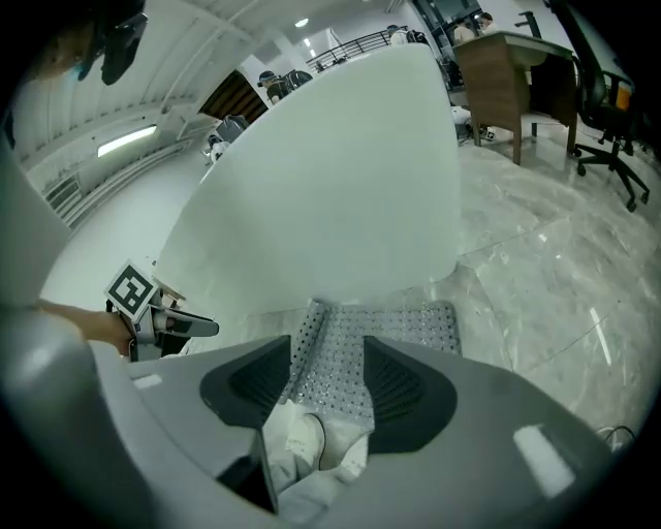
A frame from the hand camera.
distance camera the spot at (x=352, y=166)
25.0 centimeters from the camera.
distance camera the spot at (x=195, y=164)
320.8 centimeters from the camera.
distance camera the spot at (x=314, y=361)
47.5 centimeters from the camera.
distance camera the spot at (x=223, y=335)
84.6 centimeters from the camera.
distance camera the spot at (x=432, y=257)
38.0 centimeters from the camera.
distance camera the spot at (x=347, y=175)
26.2 centimeters from the camera.
